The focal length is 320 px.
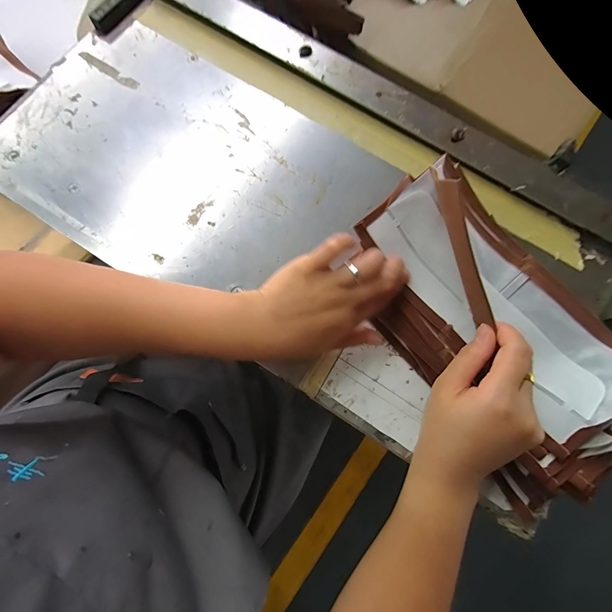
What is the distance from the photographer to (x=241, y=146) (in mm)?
338

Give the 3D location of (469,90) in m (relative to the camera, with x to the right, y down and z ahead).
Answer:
(0.261, -0.348, 0.547)

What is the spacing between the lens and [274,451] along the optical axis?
43.4 cm

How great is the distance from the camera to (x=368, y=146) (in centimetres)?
34.0

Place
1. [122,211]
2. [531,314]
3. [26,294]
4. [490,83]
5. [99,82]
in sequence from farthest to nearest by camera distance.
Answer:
[490,83]
[99,82]
[122,211]
[531,314]
[26,294]

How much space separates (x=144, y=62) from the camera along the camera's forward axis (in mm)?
353

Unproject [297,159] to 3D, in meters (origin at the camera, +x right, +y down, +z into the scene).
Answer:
(-0.011, -0.149, 0.333)

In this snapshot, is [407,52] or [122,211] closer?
[122,211]

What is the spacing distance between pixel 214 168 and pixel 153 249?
102 mm

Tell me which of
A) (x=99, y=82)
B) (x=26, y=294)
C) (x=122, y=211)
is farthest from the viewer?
(x=99, y=82)

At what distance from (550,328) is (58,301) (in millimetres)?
374

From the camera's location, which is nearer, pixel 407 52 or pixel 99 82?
pixel 99 82

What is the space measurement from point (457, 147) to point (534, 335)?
19.8 cm

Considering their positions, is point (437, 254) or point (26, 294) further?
point (437, 254)

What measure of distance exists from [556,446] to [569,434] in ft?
0.043

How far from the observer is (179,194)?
0.314 meters

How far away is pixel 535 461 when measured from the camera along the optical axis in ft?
0.825

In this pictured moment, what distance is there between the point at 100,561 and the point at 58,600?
1.00 inches

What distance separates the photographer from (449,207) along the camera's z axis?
0.215m

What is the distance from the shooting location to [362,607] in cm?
24.8

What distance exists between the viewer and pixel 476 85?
1.796ft

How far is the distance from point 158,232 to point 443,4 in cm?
64.8

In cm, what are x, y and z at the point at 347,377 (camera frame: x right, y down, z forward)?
(3.4, 6.4, 28.5)
